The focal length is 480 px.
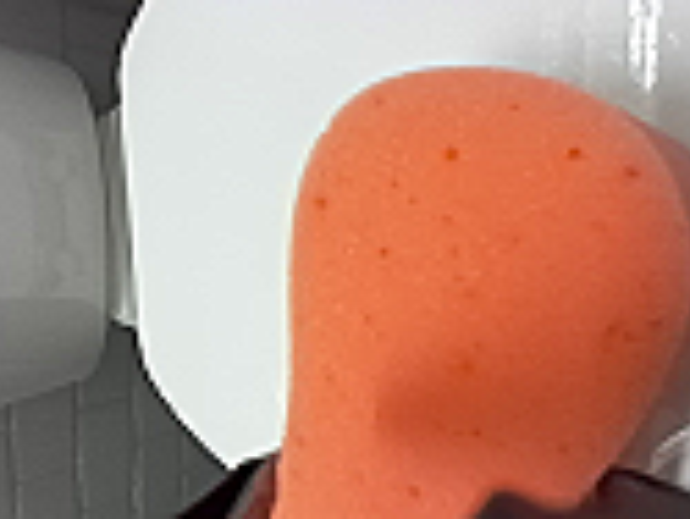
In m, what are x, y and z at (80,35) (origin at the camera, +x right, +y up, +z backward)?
(-0.334, 0.282, -0.611)

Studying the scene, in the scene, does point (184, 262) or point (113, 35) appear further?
point (113, 35)

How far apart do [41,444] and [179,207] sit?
0.471 m

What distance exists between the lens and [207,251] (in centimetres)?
36.9

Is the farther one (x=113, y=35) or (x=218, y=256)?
(x=113, y=35)

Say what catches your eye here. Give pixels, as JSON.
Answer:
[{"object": "glossy white lid", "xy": [212, 168]}, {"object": "orange-red sponge", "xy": [494, 300]}]

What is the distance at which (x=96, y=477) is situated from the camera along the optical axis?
70.2 cm

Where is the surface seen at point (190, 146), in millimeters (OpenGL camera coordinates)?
(-120, 88, -376)

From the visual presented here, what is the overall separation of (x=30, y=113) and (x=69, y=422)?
0.448 meters

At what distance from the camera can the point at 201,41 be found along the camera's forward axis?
35.3 cm

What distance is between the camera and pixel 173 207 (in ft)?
1.274

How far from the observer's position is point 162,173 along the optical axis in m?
0.393

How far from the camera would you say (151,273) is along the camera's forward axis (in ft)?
1.324

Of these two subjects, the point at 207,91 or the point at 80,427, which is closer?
the point at 207,91

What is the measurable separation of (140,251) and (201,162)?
9.9 centimetres

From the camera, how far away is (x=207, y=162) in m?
0.361

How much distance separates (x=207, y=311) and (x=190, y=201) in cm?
8.7

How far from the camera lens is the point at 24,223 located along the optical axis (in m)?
0.397
